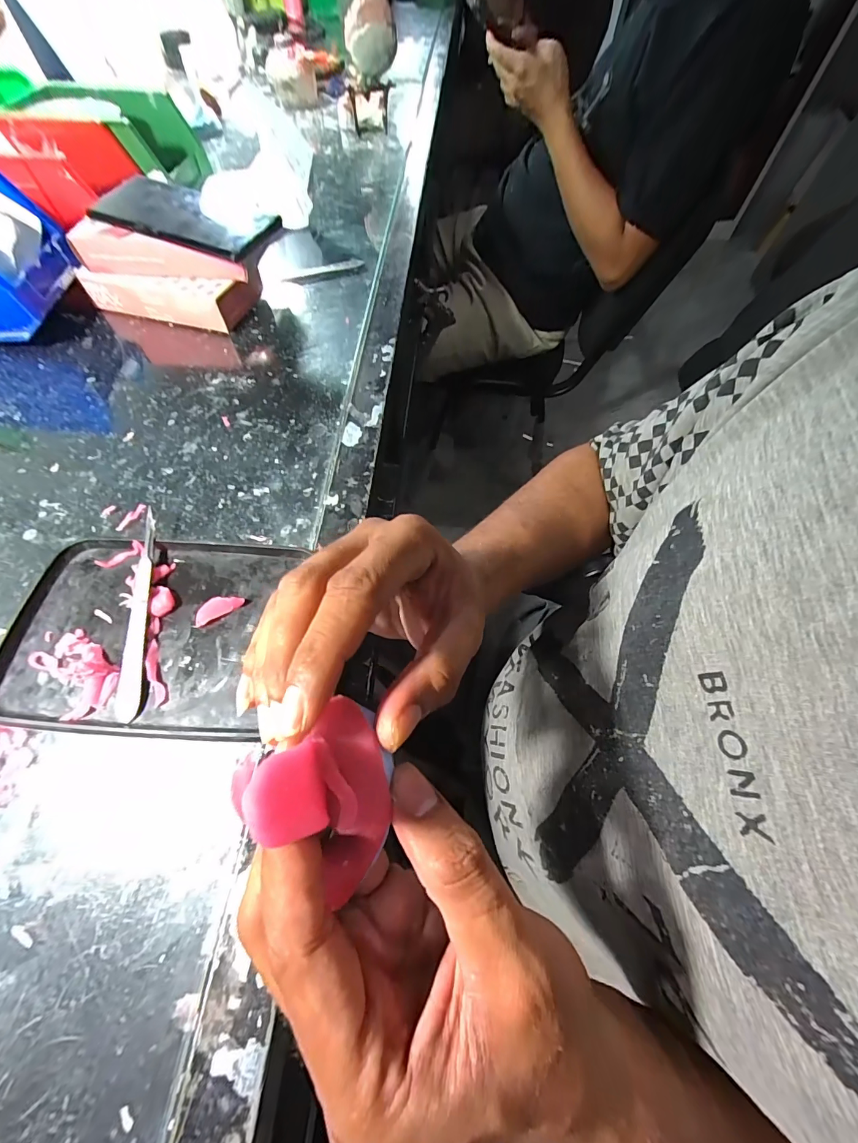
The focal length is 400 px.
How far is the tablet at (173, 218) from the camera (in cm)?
35.8
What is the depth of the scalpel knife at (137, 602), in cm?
24.8
